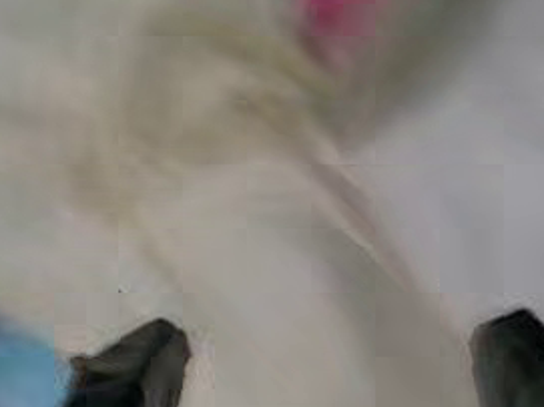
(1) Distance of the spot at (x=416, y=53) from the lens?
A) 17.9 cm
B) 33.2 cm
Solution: B)
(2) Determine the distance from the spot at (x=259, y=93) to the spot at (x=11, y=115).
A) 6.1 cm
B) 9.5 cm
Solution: B)
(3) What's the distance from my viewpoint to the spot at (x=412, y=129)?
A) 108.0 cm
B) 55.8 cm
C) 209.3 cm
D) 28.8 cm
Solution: D)
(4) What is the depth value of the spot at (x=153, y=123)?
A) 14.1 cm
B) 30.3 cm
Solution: B)
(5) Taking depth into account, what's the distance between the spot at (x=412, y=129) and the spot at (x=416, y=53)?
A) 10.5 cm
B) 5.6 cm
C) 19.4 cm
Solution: B)
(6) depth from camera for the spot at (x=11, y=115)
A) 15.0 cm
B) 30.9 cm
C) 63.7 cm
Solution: B)
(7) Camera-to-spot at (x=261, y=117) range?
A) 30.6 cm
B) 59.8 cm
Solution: A)
